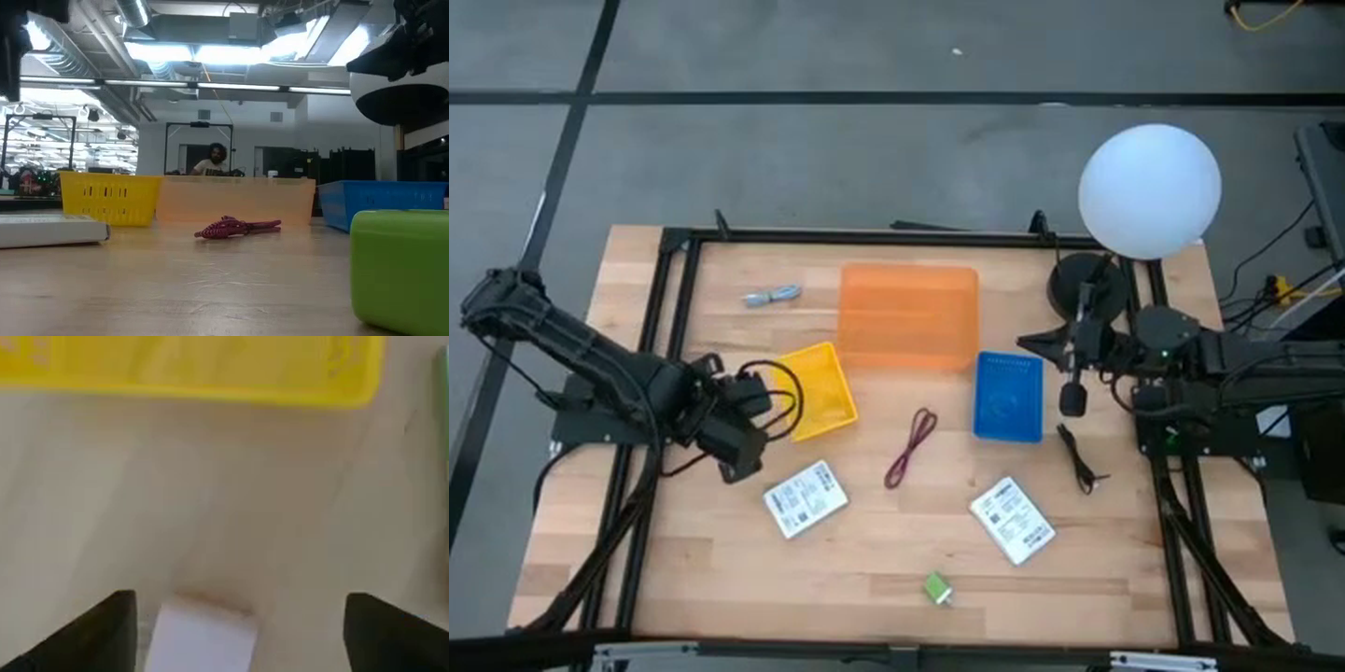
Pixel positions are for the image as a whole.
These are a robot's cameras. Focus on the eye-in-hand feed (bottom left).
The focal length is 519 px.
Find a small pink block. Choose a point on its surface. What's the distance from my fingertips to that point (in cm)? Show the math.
Where the fingertips would meet: at (227, 614), depth ≈ 11.0 cm
Small pink block: at (200, 653), depth ≈ 22.5 cm
Ahead = object depth - fingertip depth = 22.5 - 11.0 = 11.5 cm
Right of the fingertips ≈ -0.1 cm
Down from the fingertips ≈ 3.7 cm
Distance = √(ahead² + right² + down²) = √(11.5² + (-0.1)² + 3.7²) = 12.1 cm
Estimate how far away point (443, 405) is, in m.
0.22
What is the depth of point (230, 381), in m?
0.24
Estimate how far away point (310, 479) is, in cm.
23.8
